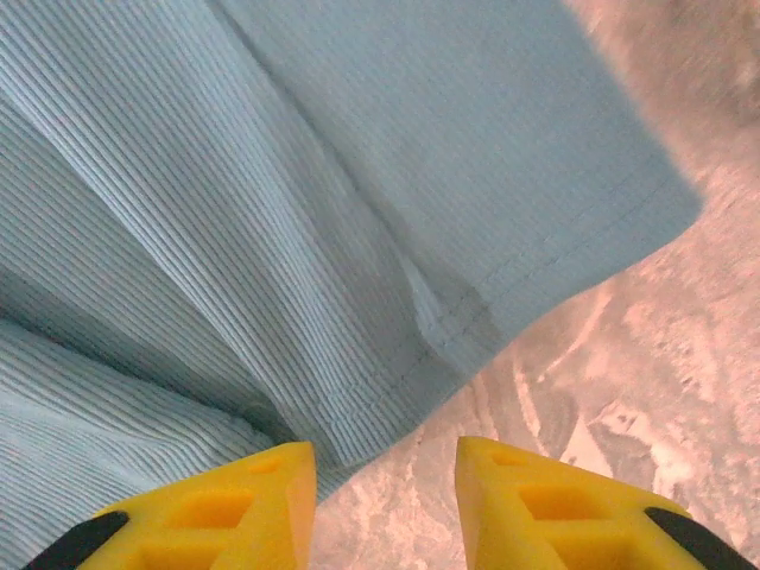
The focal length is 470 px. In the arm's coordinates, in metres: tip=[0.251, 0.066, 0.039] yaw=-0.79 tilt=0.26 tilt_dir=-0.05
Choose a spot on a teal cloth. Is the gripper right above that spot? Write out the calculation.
Teal cloth: at (286, 214)
Going straight down, the gripper lands at: (373, 420)
Error right in the picture ≈ -0.016 m
Error up in the picture ≈ 0.048 m
Picture right, in the arm's axes = (cos(yaw), sin(yaw)) = (cos(-0.79), sin(-0.79)) = (0.704, -0.710)
Picture up, in the arm's axes = (-sin(yaw), cos(yaw)) = (0.710, 0.704)
Move = error right × picture right + error up × picture up = -0.016 × (0.704, -0.710) + 0.048 × (0.710, 0.704) = (0.023, 0.045) m
Target = tip + move = (0.251, 0.066) + (0.023, 0.045) = (0.274, 0.111) m
Length of the move = √(0.023² + 0.045²) = 0.051 m
Lined up (within 0.02 m)? 0.051 ≥ 0.02, so no
